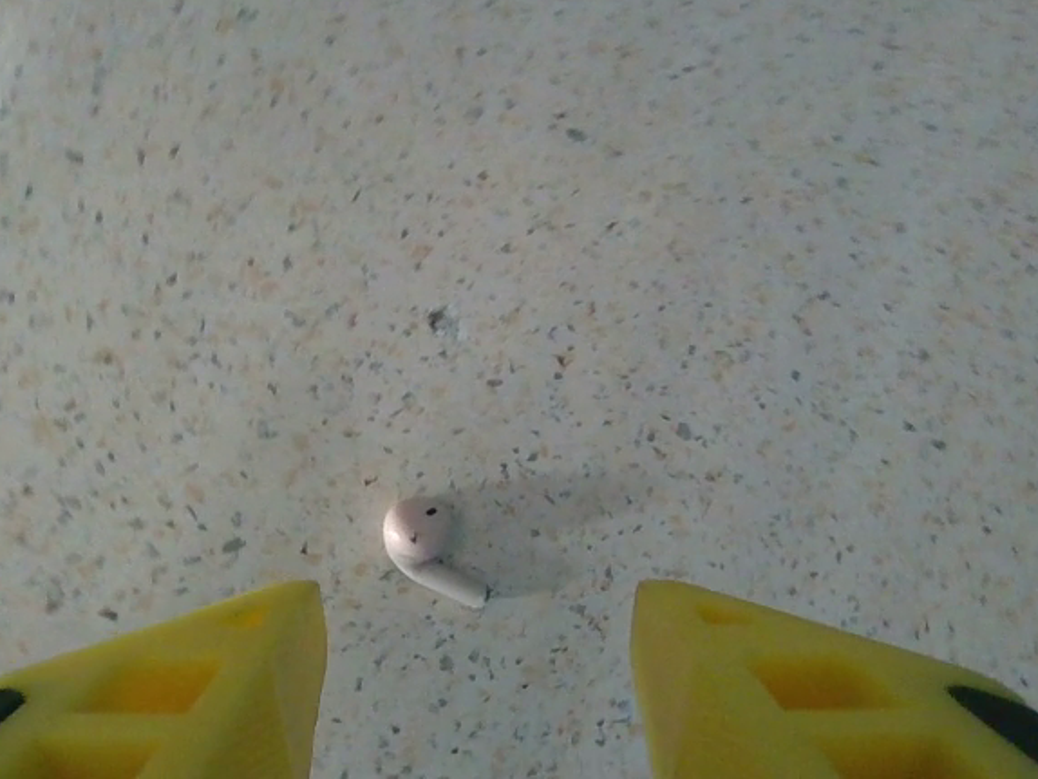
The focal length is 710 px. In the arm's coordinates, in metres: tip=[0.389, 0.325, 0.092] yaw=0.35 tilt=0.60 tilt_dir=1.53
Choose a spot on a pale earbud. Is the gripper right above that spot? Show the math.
Pale earbud: at (418, 525)
Going straight down, the gripper lands at: (392, 528)
Offset right in the image ≈ 0.007 m
Offset up in the image ≈ 0.001 m
Image right, in the arm's axes = (cos(yaw), sin(yaw)) = (cos(0.35), sin(0.35)) = (0.939, 0.343)
Image up, in the arm's axes = (-sin(yaw), cos(yaw)) = (-0.343, 0.939)
Move = offset right * image right + offset up * image up = 0.007 * (0.939, 0.343) + 0.001 * (-0.343, 0.939) = (0.006, 0.003) m
Target = tip + move = (0.389, 0.325) + (0.006, 0.003) = (0.395, 0.328) m
Distance to move = sqrt(0.006^2 + 0.003^2) = 0.007 m
Lined up (within 0.02 m)? 0.007 < 0.02, so yes
